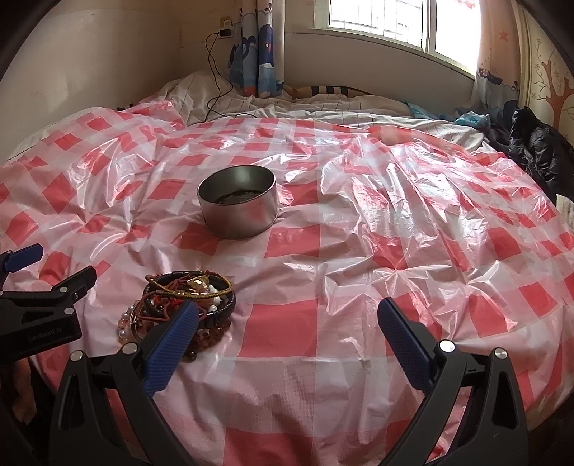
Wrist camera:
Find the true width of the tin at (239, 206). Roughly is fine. Around 9 cm.
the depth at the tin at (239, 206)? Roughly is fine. Around 23 cm.
